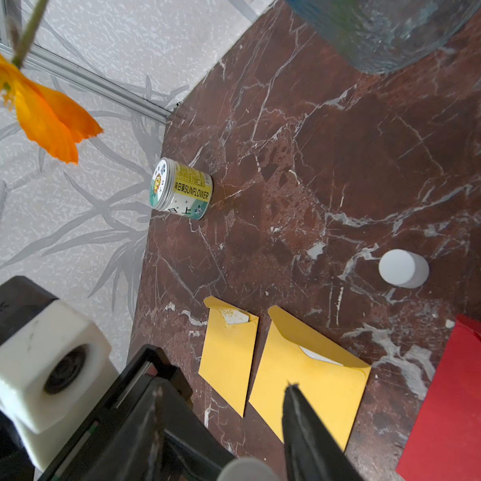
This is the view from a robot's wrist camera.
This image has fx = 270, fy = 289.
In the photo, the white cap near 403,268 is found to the right of the gripper.
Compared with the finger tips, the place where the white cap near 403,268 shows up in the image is higher.
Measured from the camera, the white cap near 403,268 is 18.5 cm away.
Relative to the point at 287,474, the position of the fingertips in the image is higher.
